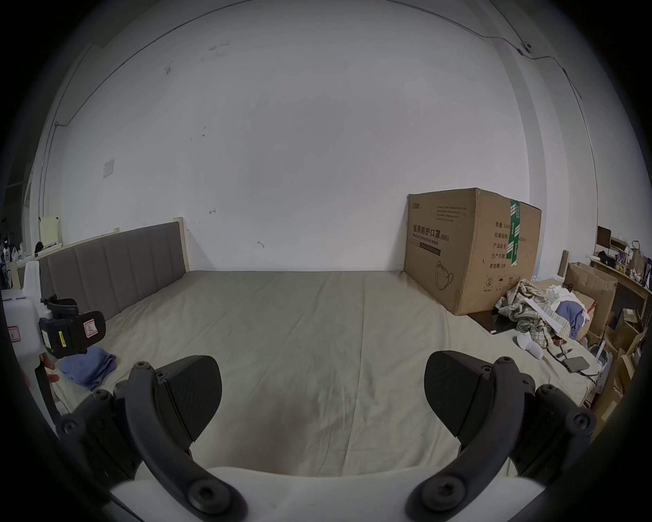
In this image, the depth of pixel x=428, y=168 is roughly 103.3 cm.
The Euclidean distance from pixel x=203, y=208 to pixel x=358, y=212 measures 101.3 cm.
Pixel x=191, y=186 appears at a camera distance of 104.5 cm.
The range from the camera to pixel x=460, y=286 is 63.4 cm.
Comparing how far pixel x=307, y=327 and pixel x=203, y=208 are from the camera, the farther is pixel x=203, y=208.
The Euclidean distance from pixel x=428, y=168 to pixel x=345, y=147 measures 54.1 cm.
As the crow flies, pixel x=460, y=286 to pixel x=307, y=327 is 60.0 cm.
